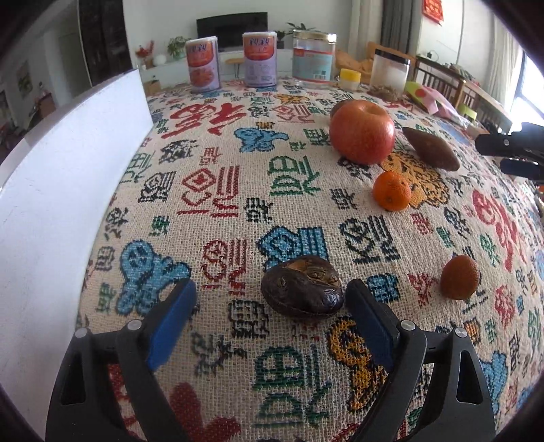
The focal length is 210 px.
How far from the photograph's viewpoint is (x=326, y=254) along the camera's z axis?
129 mm

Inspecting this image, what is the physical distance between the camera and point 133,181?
0.179m

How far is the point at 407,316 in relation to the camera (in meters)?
0.099

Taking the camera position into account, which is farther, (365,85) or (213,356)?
(365,85)

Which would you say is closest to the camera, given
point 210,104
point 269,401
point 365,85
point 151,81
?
point 269,401

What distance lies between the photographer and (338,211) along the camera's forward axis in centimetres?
15.0

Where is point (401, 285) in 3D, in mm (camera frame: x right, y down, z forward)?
(84, 38, 112)

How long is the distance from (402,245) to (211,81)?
41.6 centimetres

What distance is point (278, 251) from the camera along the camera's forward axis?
13.1cm

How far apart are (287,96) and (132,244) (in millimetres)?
322

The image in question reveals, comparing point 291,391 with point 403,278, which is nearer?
point 291,391

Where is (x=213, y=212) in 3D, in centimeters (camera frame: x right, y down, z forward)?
(-4.1, -0.9, 15.1)

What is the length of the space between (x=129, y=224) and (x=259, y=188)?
0.112 m

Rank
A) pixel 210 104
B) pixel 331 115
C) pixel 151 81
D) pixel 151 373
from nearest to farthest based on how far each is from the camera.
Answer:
1. pixel 151 373
2. pixel 331 115
3. pixel 210 104
4. pixel 151 81

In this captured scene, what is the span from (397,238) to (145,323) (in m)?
0.161

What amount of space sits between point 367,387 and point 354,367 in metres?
0.015

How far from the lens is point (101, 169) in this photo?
14.4cm

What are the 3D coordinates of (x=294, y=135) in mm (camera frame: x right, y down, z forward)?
(28, -100, 219)

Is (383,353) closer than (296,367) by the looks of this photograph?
Yes

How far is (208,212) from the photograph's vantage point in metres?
0.151

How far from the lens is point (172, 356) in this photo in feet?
0.293

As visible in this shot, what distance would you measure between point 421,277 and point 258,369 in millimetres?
120

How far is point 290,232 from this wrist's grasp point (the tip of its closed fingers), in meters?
0.034

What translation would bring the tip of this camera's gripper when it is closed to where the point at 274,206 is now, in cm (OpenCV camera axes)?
(0.4, -4.8, 2.3)

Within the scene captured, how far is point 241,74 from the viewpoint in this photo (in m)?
2.034

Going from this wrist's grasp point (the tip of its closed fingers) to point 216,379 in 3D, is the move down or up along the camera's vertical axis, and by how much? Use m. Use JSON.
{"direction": "down", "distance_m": 0.044}

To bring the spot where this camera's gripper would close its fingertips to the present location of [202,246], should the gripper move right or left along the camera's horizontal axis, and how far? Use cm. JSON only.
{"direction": "left", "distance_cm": 4.4}
